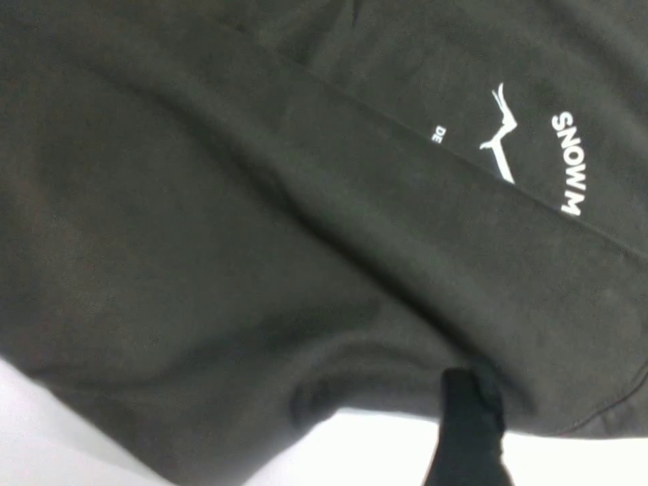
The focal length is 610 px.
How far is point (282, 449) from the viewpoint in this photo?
0.810ft

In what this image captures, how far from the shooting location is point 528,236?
0.869 feet

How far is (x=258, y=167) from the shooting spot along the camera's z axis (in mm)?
262

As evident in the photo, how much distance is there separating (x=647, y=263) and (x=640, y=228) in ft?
0.05

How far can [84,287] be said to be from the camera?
0.25 meters

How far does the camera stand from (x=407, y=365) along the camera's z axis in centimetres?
25.2

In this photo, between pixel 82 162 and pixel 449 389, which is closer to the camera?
pixel 449 389

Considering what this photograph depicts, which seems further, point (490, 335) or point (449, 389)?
point (490, 335)

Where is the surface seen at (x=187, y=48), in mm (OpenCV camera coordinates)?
(-58, -84, 270)

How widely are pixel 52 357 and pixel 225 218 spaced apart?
87 millimetres

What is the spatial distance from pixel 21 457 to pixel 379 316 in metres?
0.15

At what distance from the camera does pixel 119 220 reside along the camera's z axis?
25.9 cm

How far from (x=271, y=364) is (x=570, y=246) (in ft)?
0.46

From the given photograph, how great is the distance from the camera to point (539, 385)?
255 millimetres

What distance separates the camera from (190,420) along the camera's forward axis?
24.5cm

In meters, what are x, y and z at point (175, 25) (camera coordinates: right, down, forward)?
(-0.063, -0.093, 0.272)

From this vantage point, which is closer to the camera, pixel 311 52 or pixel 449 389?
pixel 449 389

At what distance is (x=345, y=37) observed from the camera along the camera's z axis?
0.902ft

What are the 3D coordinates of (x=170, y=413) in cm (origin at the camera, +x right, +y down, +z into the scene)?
(-6.0, 6.7, 24.6)

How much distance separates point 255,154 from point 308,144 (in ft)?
0.07

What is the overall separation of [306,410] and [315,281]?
0.172 feet
